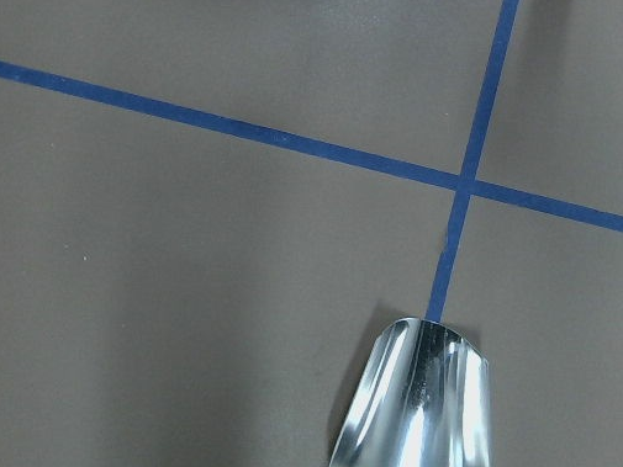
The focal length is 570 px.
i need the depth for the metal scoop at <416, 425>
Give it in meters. 0.34
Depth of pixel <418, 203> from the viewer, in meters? 0.36
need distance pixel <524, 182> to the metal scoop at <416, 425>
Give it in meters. 0.16
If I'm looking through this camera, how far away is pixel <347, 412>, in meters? 0.36
